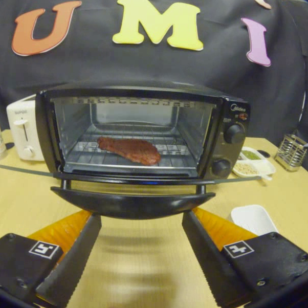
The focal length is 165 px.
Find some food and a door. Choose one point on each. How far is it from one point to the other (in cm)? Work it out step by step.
Food: pixel (129, 149), depth ~ 30.0 cm
Door: pixel (132, 203), depth ~ 10.7 cm
Gap across the image ~ 4.0 cm
Depth gap = 30.0 - 10.7 = 19.3 cm
Distance = sqrt(gap across the image**2 + depth gap**2) = sqrt(4.0**2 + 19.3**2) = 19.7 cm
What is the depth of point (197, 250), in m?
0.088
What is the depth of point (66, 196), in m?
0.113
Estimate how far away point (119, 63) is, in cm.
50.6
